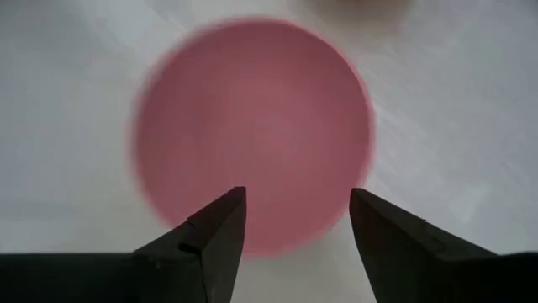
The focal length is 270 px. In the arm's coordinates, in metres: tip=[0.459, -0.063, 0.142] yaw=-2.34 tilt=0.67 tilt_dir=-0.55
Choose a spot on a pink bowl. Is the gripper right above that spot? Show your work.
Pink bowl: at (255, 121)
Going straight down, the gripper lands at: (306, 213)
Gap right in the image ≈ -0.046 m
Gap up in the image ≈ 0.086 m
Image right, in the arm's axes = (cos(yaw), sin(yaw)) = (cos(-2.34), sin(-2.34)) = (-0.696, -0.718)
Image up, in the arm's axes = (-sin(yaw), cos(yaw)) = (0.718, -0.696)
Move = gap right × image right + gap up × image up = -0.046 × (-0.696, -0.718) + 0.086 × (0.718, -0.696) = (0.094, -0.027) m
New position = tip + move = (0.459, -0.063) + (0.094, -0.027) = (0.553, -0.090) m
Length of the move = √(0.094² + (-0.027)²) = 0.098 m
Lined up (within 0.02 m)? 0.098 ≥ 0.02, so no
